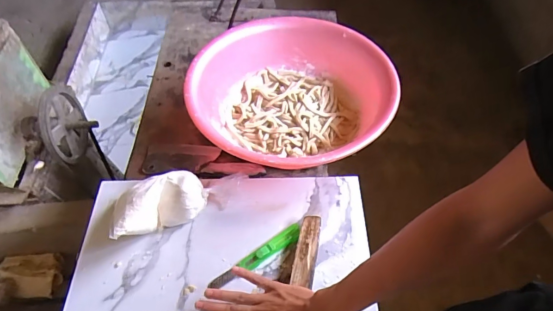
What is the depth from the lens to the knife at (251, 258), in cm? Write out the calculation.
Edges: (209, 288), (299, 223)
Physical span across the line of sight ≈ 19.2 cm
Span in the image = √((299 - 209)² + (288 - 223)²) = 111 px
Focal length ≈ 360 px
Depth = focal length × physical span / span in the image = 360 × 19.2 / 111 = 62.3 cm
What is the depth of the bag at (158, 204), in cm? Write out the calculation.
Edges: (112, 216), (207, 192)
Physical span across the line of sight ≈ 17.2 cm
Span in the image = √((207 - 112)² + (216 - 192)²) = 98 px
Depth = focal length × physical span / span in the image = 360 × 17.2 / 98 = 63.2 cm
